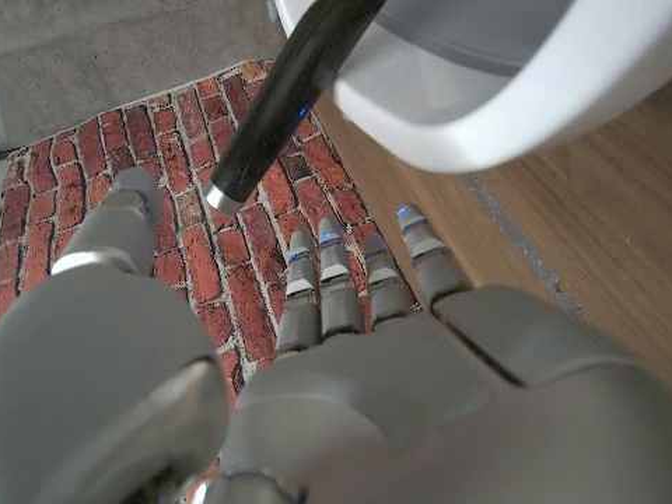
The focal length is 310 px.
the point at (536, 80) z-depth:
0.069 m
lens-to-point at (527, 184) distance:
0.325 m
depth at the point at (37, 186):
0.696 m
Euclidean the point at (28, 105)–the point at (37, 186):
0.205 m
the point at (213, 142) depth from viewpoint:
0.779 m
